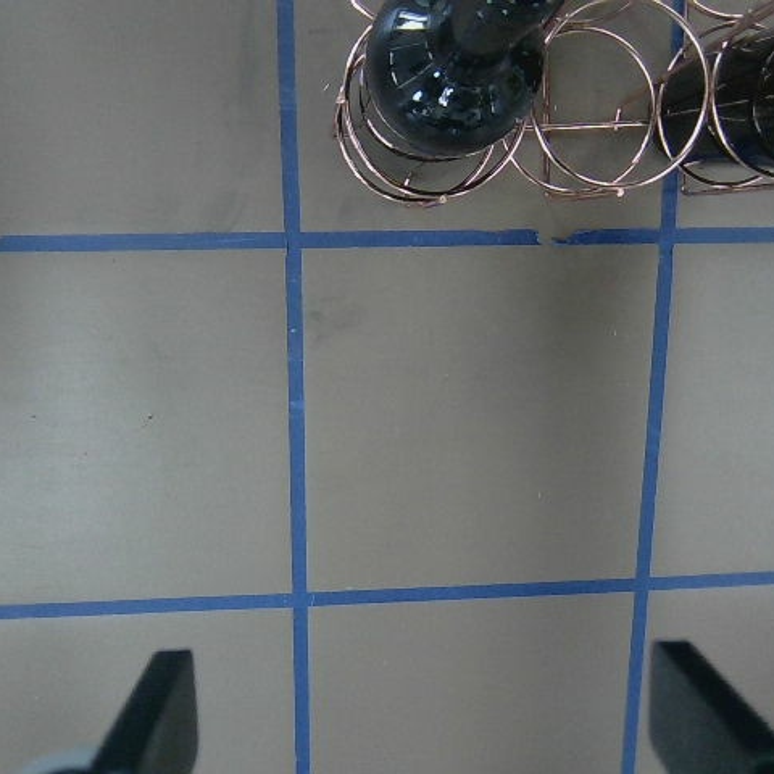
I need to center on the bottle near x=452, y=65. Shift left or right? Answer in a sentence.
The answer is right.
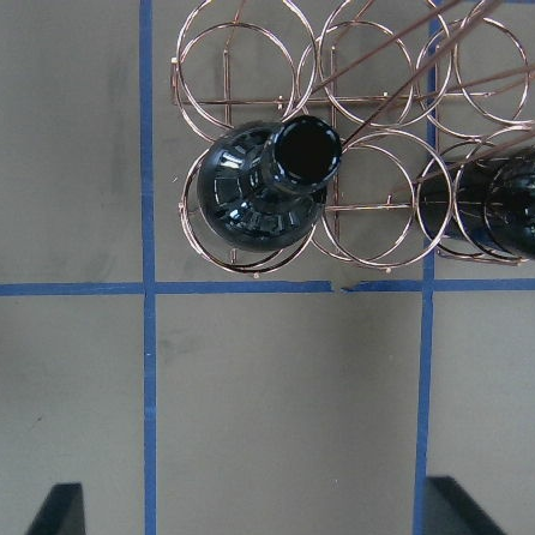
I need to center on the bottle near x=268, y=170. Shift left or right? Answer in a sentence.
The answer is right.
